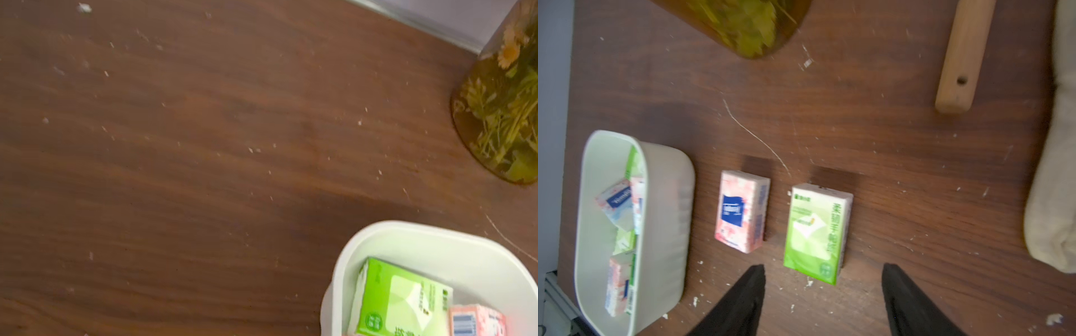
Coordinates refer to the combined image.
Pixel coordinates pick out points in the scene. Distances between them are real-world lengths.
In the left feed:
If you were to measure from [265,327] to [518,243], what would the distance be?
26.9 cm

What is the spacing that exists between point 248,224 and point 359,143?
0.13 meters

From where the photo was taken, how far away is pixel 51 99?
32.0cm

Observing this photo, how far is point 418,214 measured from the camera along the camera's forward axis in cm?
32.9

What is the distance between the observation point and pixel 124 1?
38.2cm

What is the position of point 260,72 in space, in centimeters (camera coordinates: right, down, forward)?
(-0.3, -8.1, 37.4)

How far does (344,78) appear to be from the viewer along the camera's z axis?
0.40 m

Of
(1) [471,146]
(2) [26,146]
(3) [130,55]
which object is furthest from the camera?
(1) [471,146]

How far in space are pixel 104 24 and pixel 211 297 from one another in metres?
0.23

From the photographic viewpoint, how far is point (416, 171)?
353mm

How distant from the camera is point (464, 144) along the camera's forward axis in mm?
386

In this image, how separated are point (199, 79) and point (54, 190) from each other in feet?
0.44

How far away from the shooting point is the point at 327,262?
0.29 metres

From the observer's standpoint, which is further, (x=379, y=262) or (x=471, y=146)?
(x=471, y=146)

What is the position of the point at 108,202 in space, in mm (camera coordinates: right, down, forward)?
(-101, 23, 287)

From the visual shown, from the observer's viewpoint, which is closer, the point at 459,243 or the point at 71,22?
the point at 459,243

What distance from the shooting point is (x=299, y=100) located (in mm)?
367
